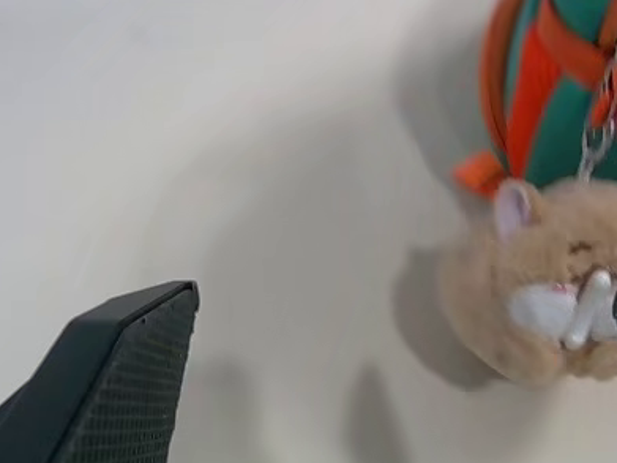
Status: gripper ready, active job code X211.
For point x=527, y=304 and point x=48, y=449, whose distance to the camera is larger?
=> Point x=527, y=304
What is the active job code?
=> The active job code is X211.
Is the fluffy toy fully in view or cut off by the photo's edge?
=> Cut off at the right edge.
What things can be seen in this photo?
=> A tan plush toy with a metal chain, a green and orange fabric item, and a black ridged gripper finger on a pale surface.
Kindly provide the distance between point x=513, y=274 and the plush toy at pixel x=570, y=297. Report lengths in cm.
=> Approximately 1.7cm
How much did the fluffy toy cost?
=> Can't tell from the photo.
